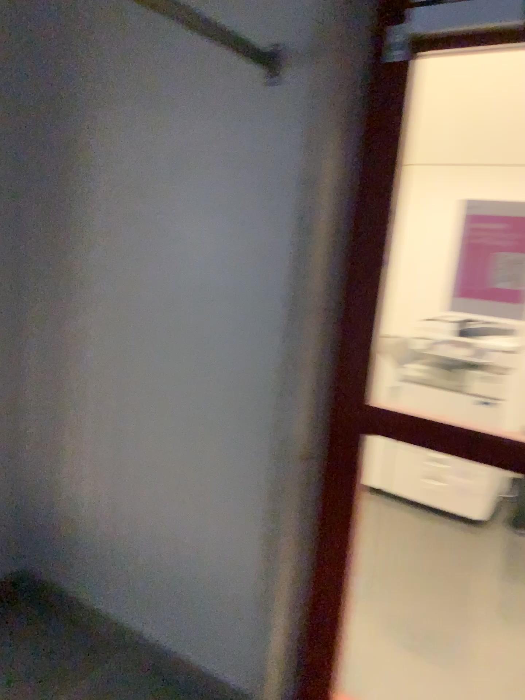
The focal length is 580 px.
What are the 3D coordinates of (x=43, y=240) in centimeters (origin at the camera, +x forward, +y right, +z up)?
(216, -81, 38)

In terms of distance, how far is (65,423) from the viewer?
2.20 meters

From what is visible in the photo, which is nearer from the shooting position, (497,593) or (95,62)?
(95,62)

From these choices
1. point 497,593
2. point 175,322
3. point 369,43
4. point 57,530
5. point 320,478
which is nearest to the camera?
point 369,43

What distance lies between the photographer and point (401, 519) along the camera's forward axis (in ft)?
11.2

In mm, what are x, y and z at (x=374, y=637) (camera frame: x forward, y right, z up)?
(2350, 459, -1195)

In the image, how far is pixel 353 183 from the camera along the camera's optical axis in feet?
5.35

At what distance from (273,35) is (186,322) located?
34.0 inches

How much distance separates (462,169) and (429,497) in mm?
2178

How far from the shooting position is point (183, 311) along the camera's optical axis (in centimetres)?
185

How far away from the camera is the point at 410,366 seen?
141 inches

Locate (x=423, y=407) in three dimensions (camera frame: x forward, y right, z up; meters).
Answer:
(3.42, 0.96, -0.38)

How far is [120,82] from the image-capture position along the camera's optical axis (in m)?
1.89

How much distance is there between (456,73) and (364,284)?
299 cm

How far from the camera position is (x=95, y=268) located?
2.04 m

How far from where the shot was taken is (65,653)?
6.88 feet

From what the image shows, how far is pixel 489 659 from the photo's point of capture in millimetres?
2291

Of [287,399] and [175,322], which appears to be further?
[175,322]

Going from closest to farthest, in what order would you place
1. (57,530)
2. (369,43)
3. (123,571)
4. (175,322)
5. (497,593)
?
(369,43)
(175,322)
(123,571)
(57,530)
(497,593)

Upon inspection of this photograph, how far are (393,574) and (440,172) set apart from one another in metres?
2.65

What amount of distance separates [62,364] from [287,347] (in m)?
0.98

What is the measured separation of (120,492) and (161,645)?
0.56m
